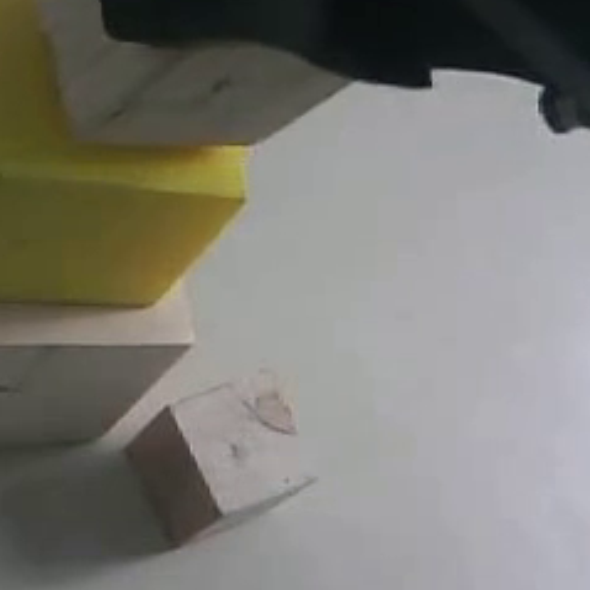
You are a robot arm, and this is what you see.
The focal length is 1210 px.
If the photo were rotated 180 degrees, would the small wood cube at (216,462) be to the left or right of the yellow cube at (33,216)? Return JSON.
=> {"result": "left"}
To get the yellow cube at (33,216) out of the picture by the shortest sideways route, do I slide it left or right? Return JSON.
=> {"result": "left"}
